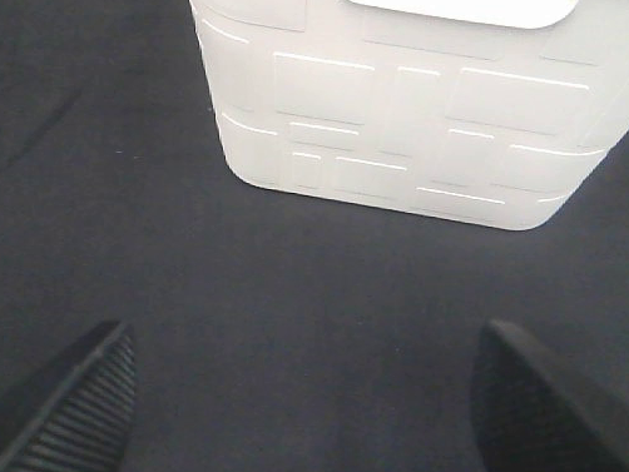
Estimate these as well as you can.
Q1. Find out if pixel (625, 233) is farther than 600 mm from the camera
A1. Nope

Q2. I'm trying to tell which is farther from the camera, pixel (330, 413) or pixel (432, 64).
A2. Pixel (330, 413), it's more distant.

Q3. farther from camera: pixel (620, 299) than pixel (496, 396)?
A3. Yep

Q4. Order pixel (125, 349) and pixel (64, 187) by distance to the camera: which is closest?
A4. I'd say pixel (125, 349).

